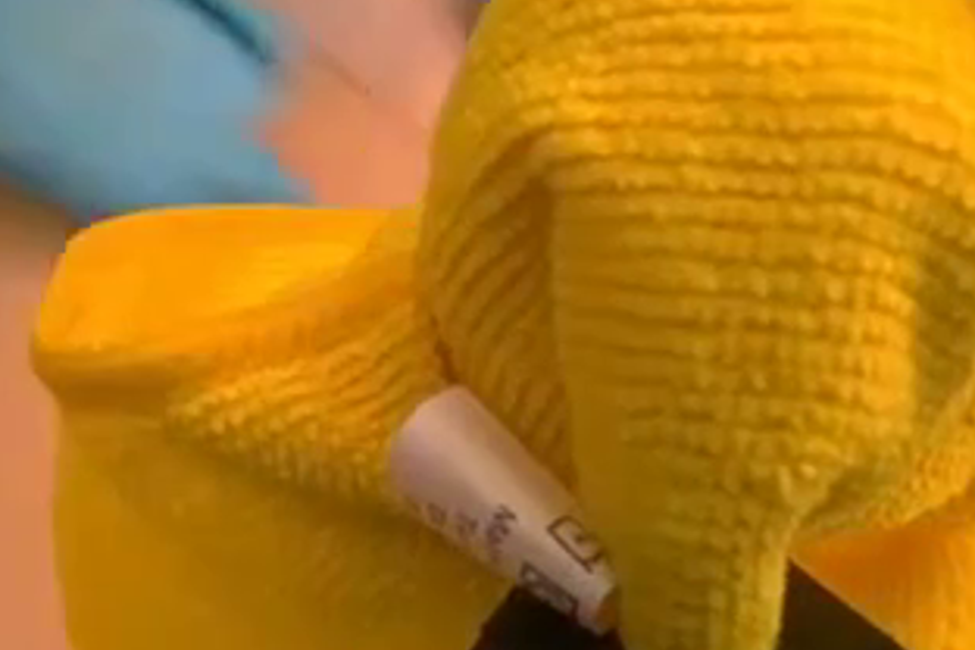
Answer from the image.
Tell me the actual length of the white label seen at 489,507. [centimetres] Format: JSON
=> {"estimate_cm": 2.3}
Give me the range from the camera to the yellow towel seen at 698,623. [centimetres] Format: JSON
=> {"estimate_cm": 7.4}
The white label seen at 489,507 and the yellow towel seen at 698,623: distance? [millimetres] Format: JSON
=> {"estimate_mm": 19}
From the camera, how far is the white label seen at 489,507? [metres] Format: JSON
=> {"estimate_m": 0.081}
